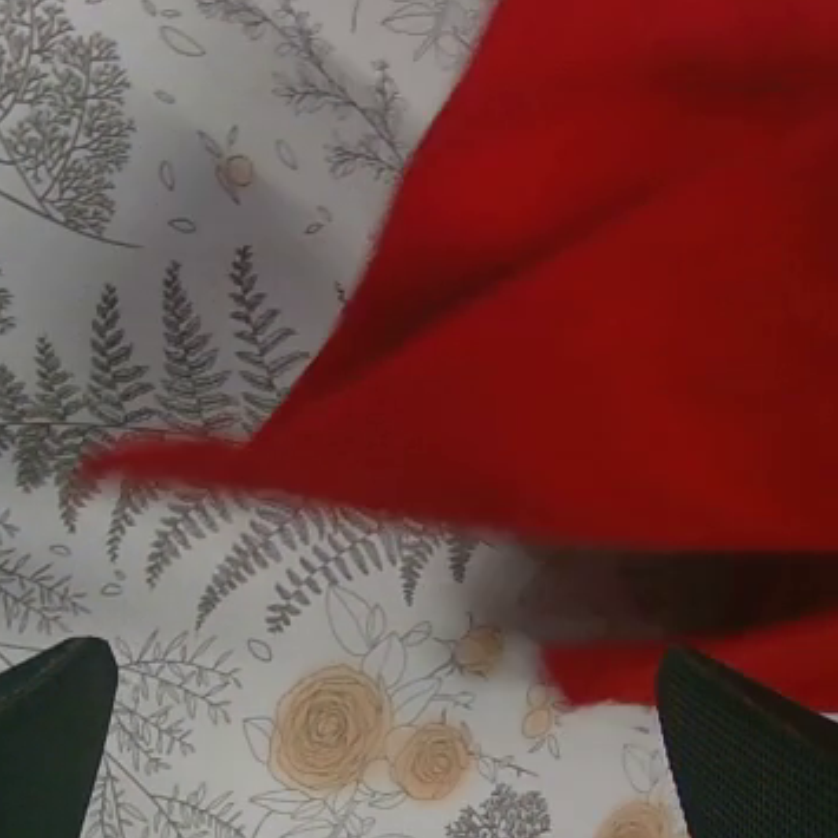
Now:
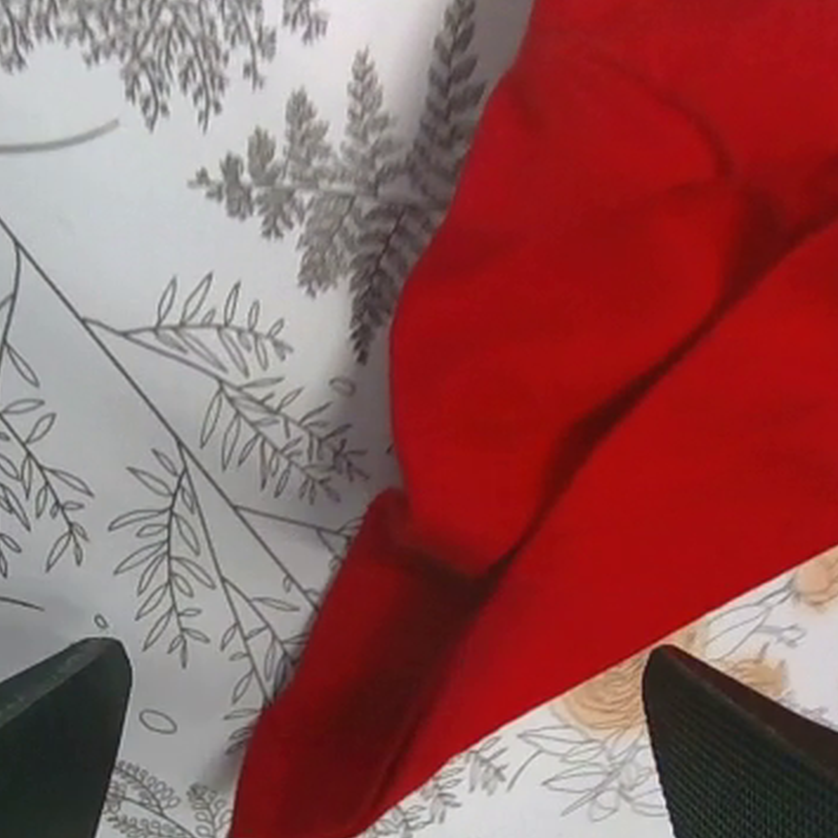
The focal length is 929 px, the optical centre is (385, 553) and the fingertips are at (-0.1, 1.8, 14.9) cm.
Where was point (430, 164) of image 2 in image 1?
[102, 398]
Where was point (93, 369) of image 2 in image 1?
out of view
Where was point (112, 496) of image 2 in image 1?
out of view
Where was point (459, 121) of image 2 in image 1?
[117, 369]
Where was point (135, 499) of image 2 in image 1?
out of view
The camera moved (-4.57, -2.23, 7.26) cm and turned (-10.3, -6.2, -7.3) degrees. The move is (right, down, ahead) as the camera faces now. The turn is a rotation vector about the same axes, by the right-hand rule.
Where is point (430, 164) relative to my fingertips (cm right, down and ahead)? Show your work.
Match in image 1: (102, 398)
Lens distortion: small
With the camera's turn undone = (102, 398) rotated by (10.3, 6.2, 7.3) degrees = (230, 196)
Parallax in x = 230 - 430 = -200 px
Pixels from centre = 230 - 385 = -155 px
Depth = (focal length × move right - pixels from centre × move ahead) / parallax = (929 × (-4.57) - (-155) × 7.26) / (-200) = (-4245.53 - (-1125.3)) / (-200) = -3120.23 / (-200) = 15.6 cm
Right of the camera = (x - centre x) × depth / focal length = (430 - 385) × 15.6 / 929 = 0.8 cm
Down from the camera = (y - centre y) × depth / focal length = (164 - 553) × 15.6 / 929 = -6.5 cm
From the fingertips = (right, down, depth) - fingertips = (0.8, -6.5, 15.6) - (-0.1, 1.8, 14.9) = (0.9, -8.3, 0.7) cm
Would closing now pinch that exact spot? no
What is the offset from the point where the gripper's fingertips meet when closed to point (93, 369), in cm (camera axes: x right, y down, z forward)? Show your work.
Match in image 1: out of view, so can't triangulate
Estimated depth ≈ 14.6 cm
Right of the camera = (x - centre x) × depth / focal length = (93 - 385) × 14.6 / 929 = -4.6 cm
Down from the camera = (y - centre y) × depth / focal length = (369 - 553) × 14.6 / 929 = -2.9 cm
From the fingertips = (right, down, depth) - fingertips = (-4.6, -2.9, 14.6) - (-0.1, 1.8, 14.9) = (-4.5, -4.7, -0.3) cm
Would closing now pinch that exact spot? no
